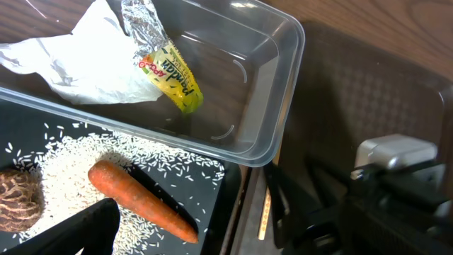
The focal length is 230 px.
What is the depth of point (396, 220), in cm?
7.1
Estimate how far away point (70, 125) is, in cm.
23.9
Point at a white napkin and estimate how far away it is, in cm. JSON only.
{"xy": [81, 60], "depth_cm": 23.2}
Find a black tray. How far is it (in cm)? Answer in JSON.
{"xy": [23, 127], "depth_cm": 22.9}
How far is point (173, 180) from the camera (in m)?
0.260
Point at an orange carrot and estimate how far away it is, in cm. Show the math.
Position in the image: (118, 186)
Edge pixels: (92, 166), (193, 242)
Apparent size = sqrt((193 - 92)^2 + (242 - 166)^2) = 126 px
Physical size: about 13.2 cm
Distance = focal length * physical size / apparent size = 230 * 13.2 / 126 = 24.1 cm
